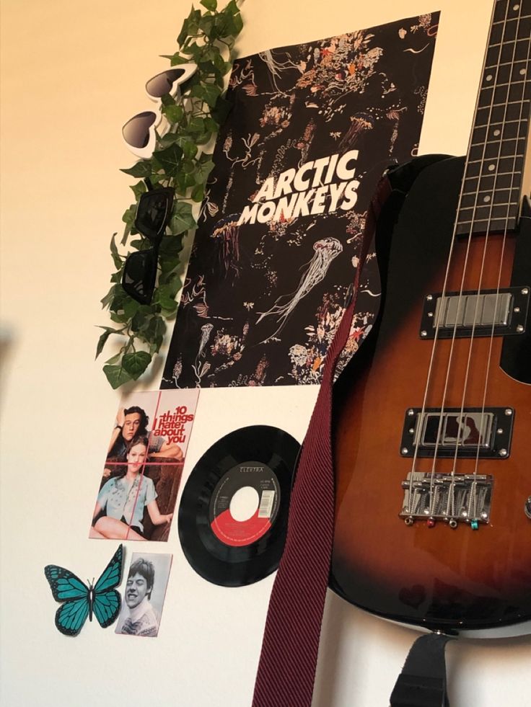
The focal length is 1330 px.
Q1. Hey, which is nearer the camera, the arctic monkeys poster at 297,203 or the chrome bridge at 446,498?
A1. The chrome bridge.

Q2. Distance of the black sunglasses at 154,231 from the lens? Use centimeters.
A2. 154.2 cm.

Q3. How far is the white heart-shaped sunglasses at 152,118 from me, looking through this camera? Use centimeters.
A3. 162.6 cm.

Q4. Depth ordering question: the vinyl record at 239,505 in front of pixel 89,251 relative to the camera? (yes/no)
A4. Yes.

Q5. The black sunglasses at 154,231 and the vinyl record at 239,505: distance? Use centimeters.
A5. 35.4 cm.

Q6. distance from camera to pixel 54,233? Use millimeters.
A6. 1724 mm.

